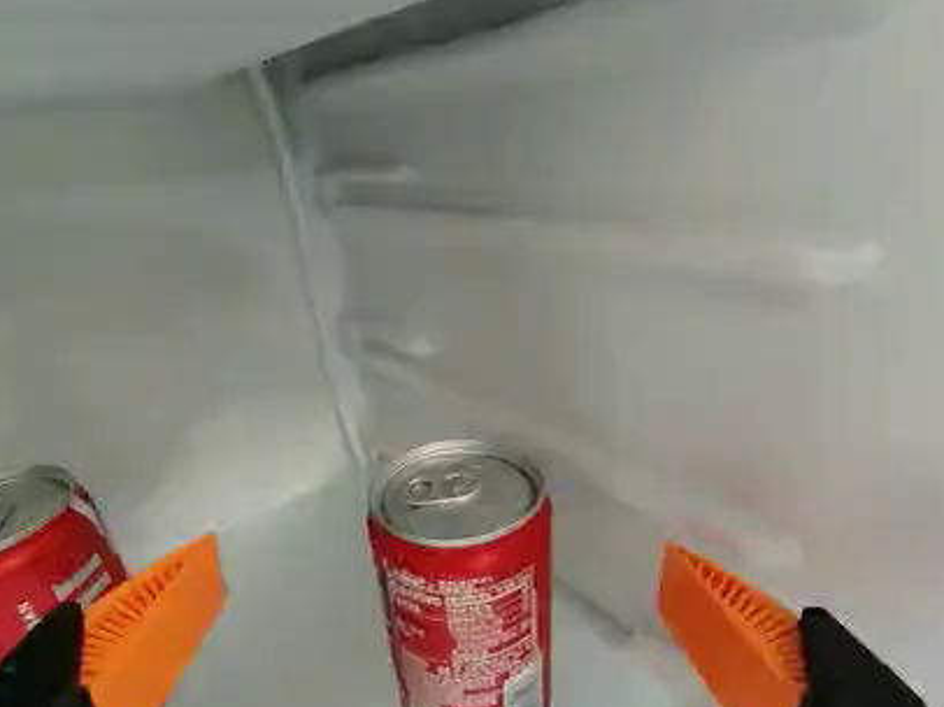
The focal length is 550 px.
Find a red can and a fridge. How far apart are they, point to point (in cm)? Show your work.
Red can: at (459, 508), depth ~ 16.0 cm
Fridge: at (717, 177), depth ~ 14.4 cm
Gap across the image ~ 11.1 cm
Depth gap = 16.0 - 14.4 = 1.6 cm
Total distance = sqrt(gap across the image**2 + depth gap**2) = sqrt(11.1**2 + 1.6**2) = 11.2 cm
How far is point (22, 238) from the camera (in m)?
0.252
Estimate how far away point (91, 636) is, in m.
0.124
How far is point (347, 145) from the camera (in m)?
0.272
